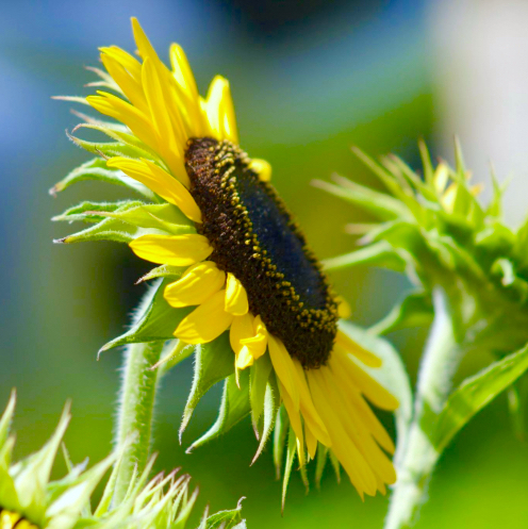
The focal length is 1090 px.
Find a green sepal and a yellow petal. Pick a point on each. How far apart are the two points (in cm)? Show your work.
Green sepal: at (133, 224), depth ≈ 27.6 cm
Yellow petal: at (341, 436), depth ≈ 31.0 cm
Offset across the image ≈ 8.1 cm
Depth offset = 31.0 − 27.6 = 3.4 cm
Distance = √(offset across the image² + depth offset²) = √(8.1² + 3.4²) = 8.8 cm
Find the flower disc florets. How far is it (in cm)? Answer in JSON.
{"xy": [262, 249], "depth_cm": 30.3}
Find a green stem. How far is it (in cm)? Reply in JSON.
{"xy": [135, 406], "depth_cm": 29.1}
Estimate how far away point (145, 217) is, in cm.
27.7
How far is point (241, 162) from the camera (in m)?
0.327
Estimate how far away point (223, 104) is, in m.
0.350
